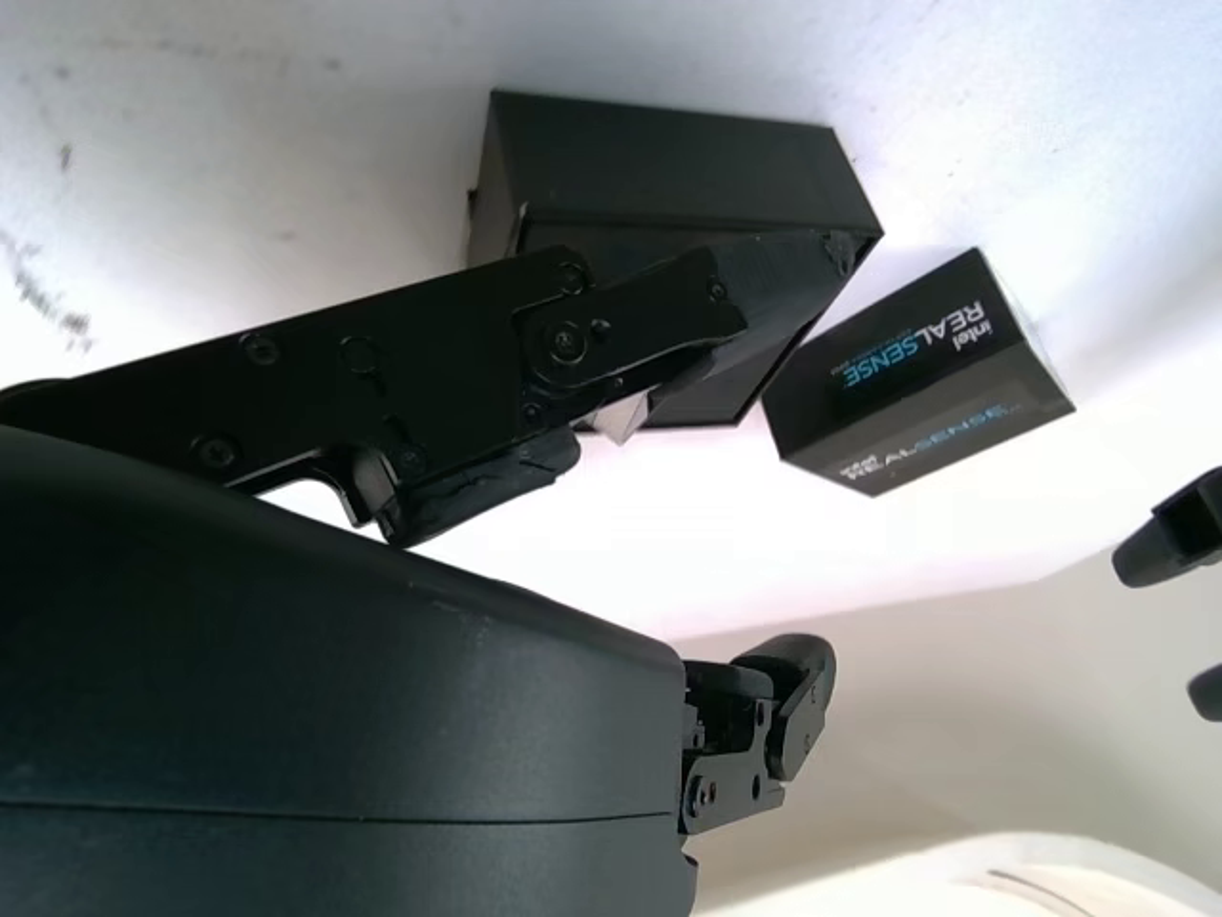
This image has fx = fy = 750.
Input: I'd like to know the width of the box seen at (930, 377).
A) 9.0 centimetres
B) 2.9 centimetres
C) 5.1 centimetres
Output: A
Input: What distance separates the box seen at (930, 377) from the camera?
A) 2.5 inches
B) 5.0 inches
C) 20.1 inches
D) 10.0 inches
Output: D
